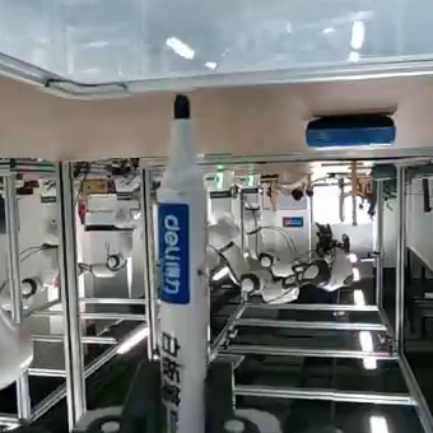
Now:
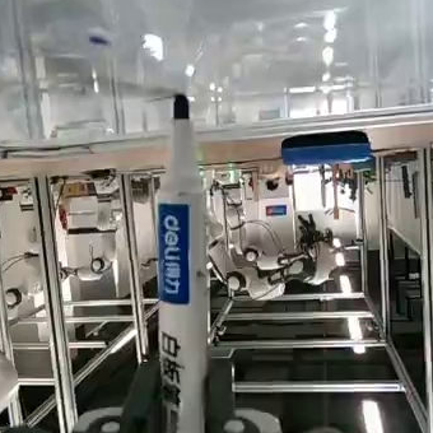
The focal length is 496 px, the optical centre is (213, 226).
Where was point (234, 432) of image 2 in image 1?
on the gripper
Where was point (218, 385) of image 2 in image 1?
on the gripper
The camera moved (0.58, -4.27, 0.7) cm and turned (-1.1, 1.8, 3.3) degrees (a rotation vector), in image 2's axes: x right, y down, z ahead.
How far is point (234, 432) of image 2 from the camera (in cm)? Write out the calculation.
Match in image 1: it moves with the camera, so can't triangulate
Depth by eye: about 10.5 cm
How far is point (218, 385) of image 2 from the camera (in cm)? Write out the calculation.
Match in image 1: it moves with the camera, so can't triangulate
Depth by eye: about 13.1 cm
